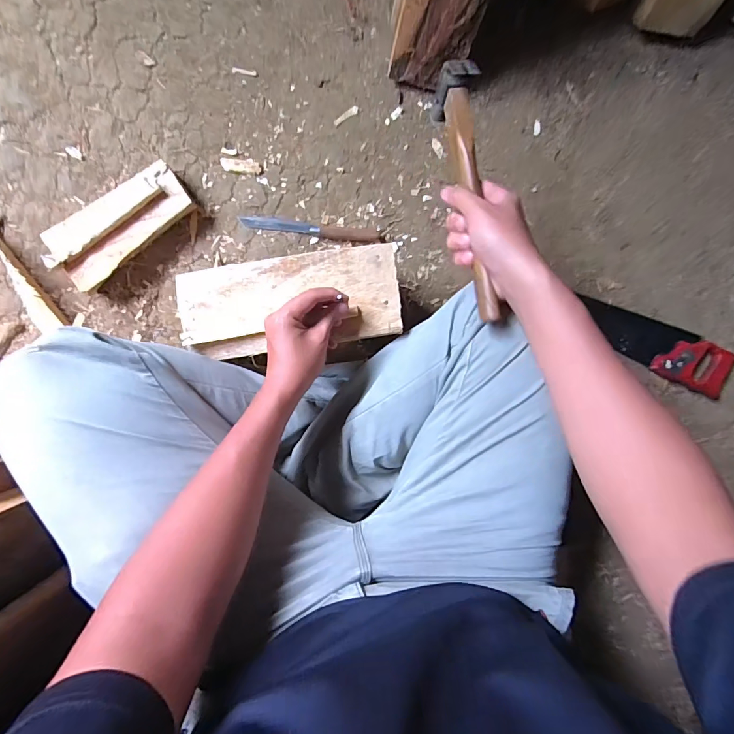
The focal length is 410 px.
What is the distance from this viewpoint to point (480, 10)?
571 millimetres

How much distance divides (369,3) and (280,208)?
0.37 metres

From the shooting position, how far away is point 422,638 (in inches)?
11.23

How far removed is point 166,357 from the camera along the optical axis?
45.1 cm

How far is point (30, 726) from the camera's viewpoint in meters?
0.22

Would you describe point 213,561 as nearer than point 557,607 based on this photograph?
Yes

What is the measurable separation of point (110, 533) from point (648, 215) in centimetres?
91.2

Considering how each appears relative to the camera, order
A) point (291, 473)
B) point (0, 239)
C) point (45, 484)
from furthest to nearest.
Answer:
1. point (0, 239)
2. point (291, 473)
3. point (45, 484)

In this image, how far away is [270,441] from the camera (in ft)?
1.38

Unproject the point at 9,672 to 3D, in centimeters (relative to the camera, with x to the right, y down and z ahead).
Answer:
(-36.6, 31.3, 42.2)

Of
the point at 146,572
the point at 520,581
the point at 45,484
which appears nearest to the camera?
the point at 146,572

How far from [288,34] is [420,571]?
2.561 feet

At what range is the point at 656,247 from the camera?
28.67 inches

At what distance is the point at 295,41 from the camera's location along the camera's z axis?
0.65 metres

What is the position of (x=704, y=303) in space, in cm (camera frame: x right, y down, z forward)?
(60.5, -11.3, 73.9)

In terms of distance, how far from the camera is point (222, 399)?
47.3 centimetres

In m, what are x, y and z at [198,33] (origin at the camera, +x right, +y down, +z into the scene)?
(-0.254, -0.502, 0.621)

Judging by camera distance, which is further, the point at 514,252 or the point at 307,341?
the point at 307,341

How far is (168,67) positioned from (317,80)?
0.22 meters

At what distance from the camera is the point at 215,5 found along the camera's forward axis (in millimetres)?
624

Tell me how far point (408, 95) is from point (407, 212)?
191mm

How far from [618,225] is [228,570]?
2.578ft

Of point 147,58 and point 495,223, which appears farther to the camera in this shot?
point 147,58
